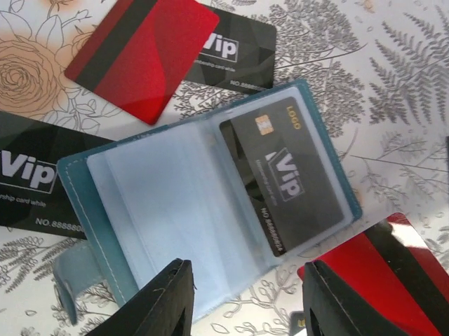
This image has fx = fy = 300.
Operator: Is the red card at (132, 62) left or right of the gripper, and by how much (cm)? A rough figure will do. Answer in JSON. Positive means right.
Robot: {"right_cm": -7}
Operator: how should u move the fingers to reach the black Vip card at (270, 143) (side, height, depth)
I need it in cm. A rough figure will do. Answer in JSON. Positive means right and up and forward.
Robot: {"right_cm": 1, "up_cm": 1, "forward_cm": 10}
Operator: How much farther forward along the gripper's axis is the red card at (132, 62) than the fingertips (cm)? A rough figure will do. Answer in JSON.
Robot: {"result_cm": 11}
